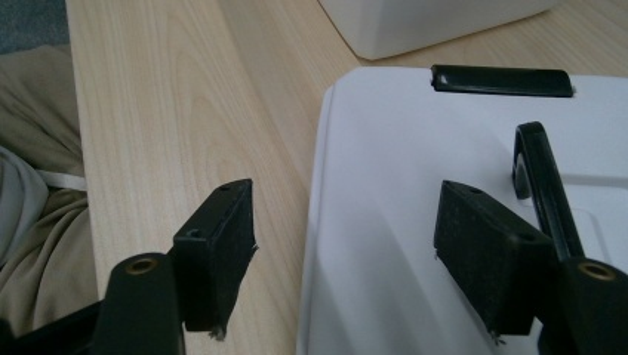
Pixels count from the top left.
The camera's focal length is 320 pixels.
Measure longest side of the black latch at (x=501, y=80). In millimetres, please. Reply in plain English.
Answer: It comes to about 68 millimetres.
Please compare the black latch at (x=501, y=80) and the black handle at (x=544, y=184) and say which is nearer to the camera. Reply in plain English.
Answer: The black handle is closer.
